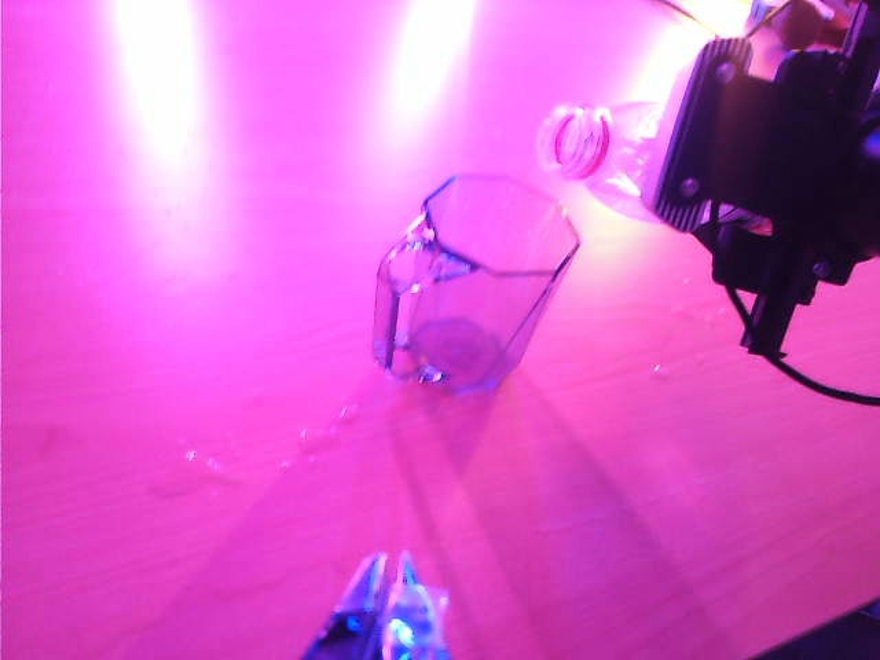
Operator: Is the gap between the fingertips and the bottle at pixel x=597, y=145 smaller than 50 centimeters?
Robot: Yes
